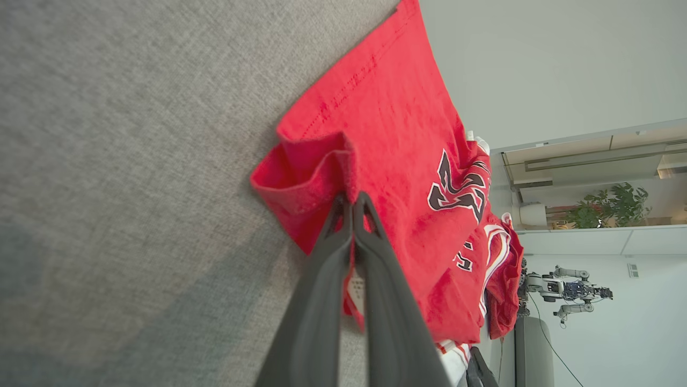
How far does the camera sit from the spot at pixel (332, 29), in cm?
15.0
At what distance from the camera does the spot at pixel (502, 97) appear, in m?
0.648
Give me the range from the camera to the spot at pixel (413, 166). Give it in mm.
205
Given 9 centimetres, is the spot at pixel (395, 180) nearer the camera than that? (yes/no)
No.
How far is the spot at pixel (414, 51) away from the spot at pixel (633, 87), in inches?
25.7
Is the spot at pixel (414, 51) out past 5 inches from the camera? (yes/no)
Yes.
